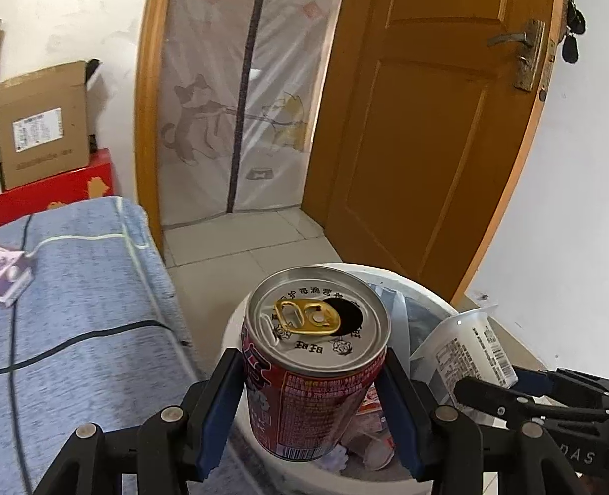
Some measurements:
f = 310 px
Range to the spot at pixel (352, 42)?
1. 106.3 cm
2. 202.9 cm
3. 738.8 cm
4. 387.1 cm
1.
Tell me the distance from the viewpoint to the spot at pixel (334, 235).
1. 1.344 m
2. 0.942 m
1.
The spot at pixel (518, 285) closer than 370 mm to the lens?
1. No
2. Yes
1.
